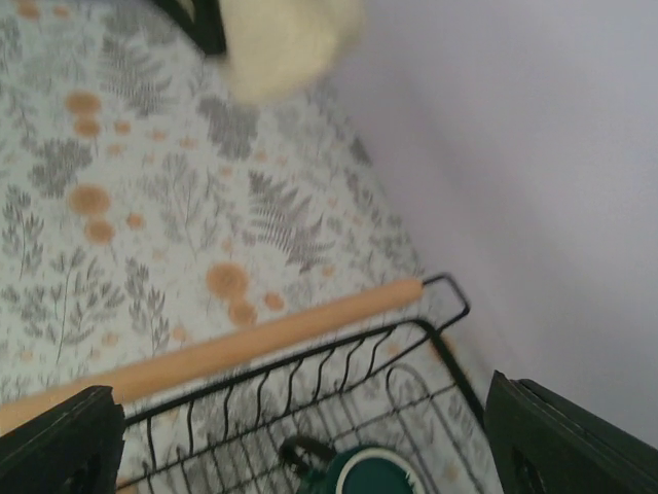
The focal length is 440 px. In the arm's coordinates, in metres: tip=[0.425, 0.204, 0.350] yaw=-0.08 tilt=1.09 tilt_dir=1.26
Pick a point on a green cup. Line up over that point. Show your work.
Green cup: pixel (362, 470)
Spot straight below the gripper: below the image
Gap right in the image ≈ 0.129 m
Gap up in the image ≈ 0.022 m
Image right, in the arm's axes = (cos(yaw), sin(yaw)) = (cos(-0.08), sin(-0.08)) = (0.997, -0.080)
Image up, in the arm's axes = (-sin(yaw), cos(yaw)) = (0.080, 0.997)
Move = gap right · image right + gap up · image up = 0.129 · (0.997, -0.080) + 0.022 · (0.080, 0.997) = (0.130, 0.012) m
New position = tip + move = (0.425, 0.204) + (0.130, 0.012) = (0.555, 0.216) m
Length of the move = √(0.130² + 0.012²) = 0.131 m
Lined up to begin with (within 0.02 m)? 0.131 ≥ 0.02, so no
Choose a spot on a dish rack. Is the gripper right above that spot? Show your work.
Dish rack: pixel (374, 386)
Spot straight below the gripper: below the image
Gap right in the image ≈ 0.204 m
Gap up in the image ≈ 0.123 m
Image right, in the arm's axes = (cos(yaw), sin(yaw)) = (cos(-0.08), sin(-0.08)) = (0.997, -0.080)
Image up, in the arm's axes = (-sin(yaw), cos(yaw)) = (0.080, 0.997)
Move = gap right · image right + gap up · image up = 0.204 · (0.997, -0.080) + 0.123 · (0.080, 0.997) = (0.213, 0.106) m
New position = tip + move = (0.425, 0.204) + (0.213, 0.106) = (0.638, 0.310) m
Length of the move = √(0.213² + 0.106²) = 0.238 m
Lined up (within 0.02 m)? 0.238 ≥ 0.02, so no
